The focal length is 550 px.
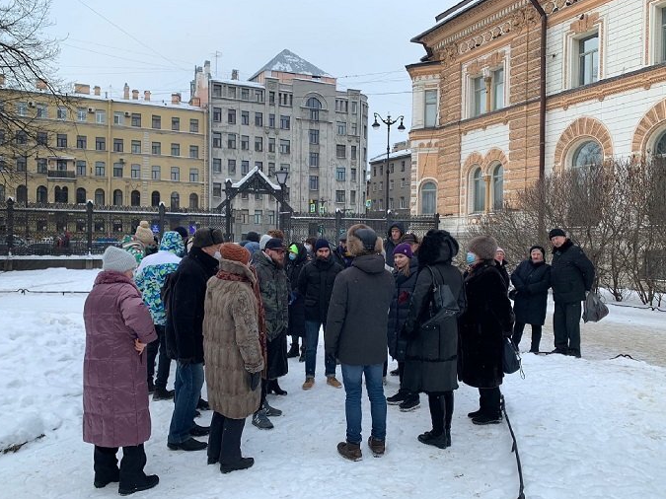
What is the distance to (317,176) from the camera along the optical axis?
2876 inches

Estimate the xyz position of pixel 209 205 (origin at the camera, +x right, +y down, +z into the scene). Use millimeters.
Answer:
(-14872, -5293, 66668)

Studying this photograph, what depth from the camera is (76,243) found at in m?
20.1

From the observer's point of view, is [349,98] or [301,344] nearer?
[301,344]

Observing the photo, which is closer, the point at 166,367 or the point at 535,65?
the point at 166,367

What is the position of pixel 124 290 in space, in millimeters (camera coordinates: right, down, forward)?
(-1551, 305, 4120)

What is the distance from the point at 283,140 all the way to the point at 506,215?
185 feet

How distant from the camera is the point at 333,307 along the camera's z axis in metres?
4.58

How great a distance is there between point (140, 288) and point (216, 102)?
64457 mm

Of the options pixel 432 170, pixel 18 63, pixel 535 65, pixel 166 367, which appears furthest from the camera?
pixel 432 170

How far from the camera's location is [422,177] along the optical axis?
2959 centimetres

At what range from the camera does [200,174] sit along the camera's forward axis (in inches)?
2658

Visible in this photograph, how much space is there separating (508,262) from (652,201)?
15.1ft

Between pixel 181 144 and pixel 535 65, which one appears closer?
pixel 535 65

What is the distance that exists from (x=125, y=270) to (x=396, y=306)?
309cm

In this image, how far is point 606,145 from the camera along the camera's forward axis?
19.7 metres

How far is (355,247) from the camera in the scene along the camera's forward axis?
15.5ft

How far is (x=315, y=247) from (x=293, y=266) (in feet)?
4.61

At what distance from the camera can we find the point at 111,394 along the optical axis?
4.08m

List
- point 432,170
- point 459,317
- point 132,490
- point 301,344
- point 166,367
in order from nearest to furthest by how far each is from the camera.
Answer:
point 132,490 → point 459,317 → point 166,367 → point 301,344 → point 432,170

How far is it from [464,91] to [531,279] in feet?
67.4

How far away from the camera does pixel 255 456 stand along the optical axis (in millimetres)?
4765

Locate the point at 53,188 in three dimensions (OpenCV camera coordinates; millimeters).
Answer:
(-30841, -6700, 61214)
